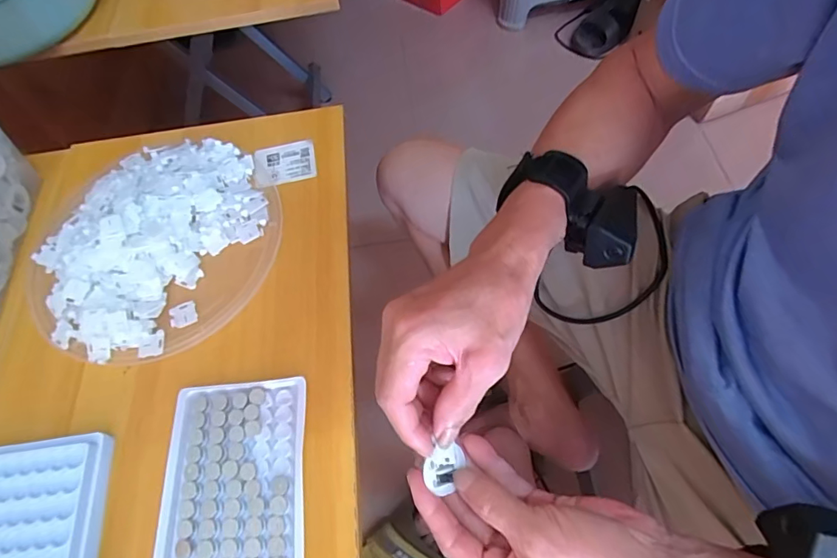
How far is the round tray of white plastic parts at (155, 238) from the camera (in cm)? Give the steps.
Edge pixels: (31, 255), (275, 255)
True span: about 21.6 cm
Apparent span = 275 - 31 = 244 px
Focal length: about 480 px
Depth = focal length * true span / apparent span = 480 * 21.6 / 244 = 42.5 cm
